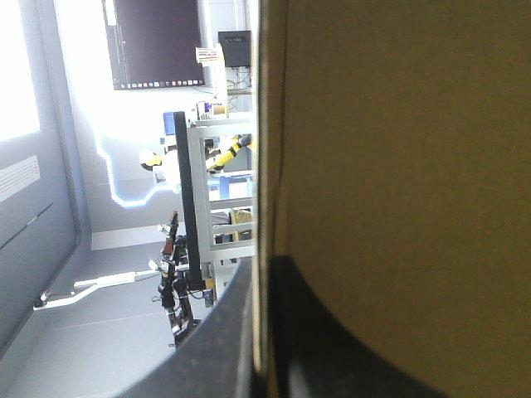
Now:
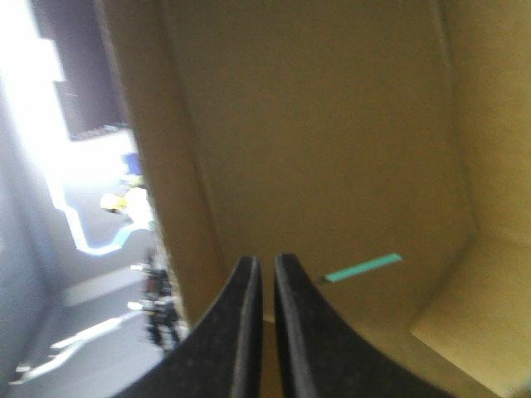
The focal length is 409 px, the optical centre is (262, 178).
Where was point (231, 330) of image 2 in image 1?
on the gripper
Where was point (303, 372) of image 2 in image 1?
on the gripper
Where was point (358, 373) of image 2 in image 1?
on the gripper
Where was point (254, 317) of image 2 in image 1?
on the gripper
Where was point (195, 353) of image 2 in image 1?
on the gripper
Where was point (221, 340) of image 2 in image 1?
on the gripper
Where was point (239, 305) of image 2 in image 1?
on the gripper
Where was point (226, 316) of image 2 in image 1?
on the gripper
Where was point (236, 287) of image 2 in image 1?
on the gripper
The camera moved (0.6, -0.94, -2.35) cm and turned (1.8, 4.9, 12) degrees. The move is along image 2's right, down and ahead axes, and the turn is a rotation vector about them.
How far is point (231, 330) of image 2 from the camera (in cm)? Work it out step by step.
In image 1: it moves with the camera, so can't triangulate
Depth by eye: about 7.9 cm
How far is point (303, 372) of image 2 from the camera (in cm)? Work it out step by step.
In image 1: it moves with the camera, so can't triangulate
Depth by eye: about 6.5 cm
